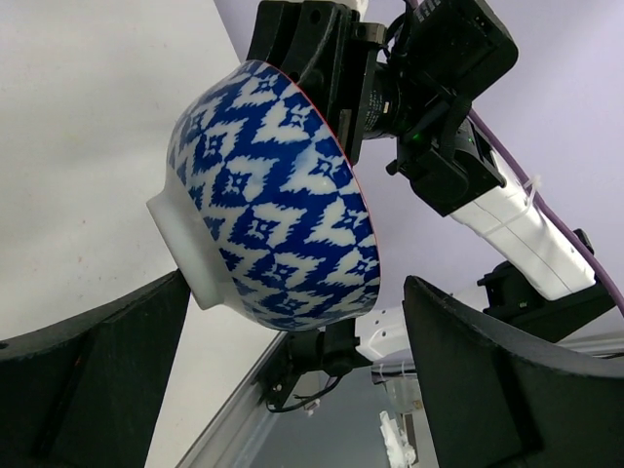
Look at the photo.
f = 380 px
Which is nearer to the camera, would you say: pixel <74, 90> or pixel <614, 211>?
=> pixel <74, 90>
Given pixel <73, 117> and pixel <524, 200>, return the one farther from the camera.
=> pixel <73, 117>
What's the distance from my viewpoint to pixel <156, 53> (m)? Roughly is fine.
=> 0.56 metres
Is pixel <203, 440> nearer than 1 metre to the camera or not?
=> yep
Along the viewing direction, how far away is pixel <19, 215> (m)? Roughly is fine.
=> 0.35 metres
